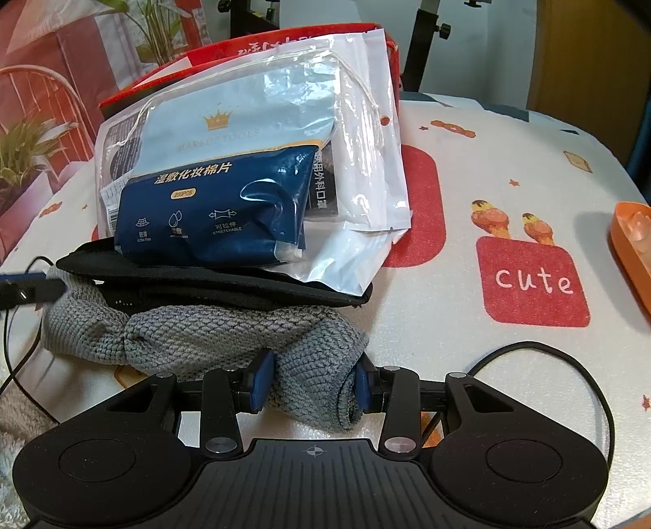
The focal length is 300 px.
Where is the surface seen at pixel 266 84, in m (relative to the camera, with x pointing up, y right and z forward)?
(0.143, -0.031, 0.181)

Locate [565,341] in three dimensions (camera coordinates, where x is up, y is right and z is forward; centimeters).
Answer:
(-3.8, 17.0, 14.7)

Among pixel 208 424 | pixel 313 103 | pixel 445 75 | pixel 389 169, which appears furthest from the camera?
pixel 445 75

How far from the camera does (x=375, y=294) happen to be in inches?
7.70

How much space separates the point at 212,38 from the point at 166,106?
92.4 centimetres

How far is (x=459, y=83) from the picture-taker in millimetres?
896

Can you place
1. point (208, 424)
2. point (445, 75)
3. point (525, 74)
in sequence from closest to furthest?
point (208, 424) → point (525, 74) → point (445, 75)

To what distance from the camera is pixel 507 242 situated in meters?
0.203

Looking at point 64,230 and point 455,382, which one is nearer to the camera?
point 455,382

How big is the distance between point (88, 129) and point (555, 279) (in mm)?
779

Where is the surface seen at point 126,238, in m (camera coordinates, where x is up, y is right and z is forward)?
(0.032, -0.127, 0.181)

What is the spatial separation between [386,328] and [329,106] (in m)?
0.147

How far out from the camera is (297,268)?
0.171m

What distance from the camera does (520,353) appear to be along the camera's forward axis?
15.1 centimetres

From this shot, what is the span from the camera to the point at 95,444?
0.047 m

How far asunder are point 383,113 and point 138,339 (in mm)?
212

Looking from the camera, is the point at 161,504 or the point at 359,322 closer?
the point at 161,504

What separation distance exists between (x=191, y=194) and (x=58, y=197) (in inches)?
18.72

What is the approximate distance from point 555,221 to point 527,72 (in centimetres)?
57.8

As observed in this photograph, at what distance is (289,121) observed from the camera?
17.8 centimetres

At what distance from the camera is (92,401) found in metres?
0.172

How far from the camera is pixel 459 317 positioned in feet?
0.572

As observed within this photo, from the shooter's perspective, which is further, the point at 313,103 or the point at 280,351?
the point at 313,103
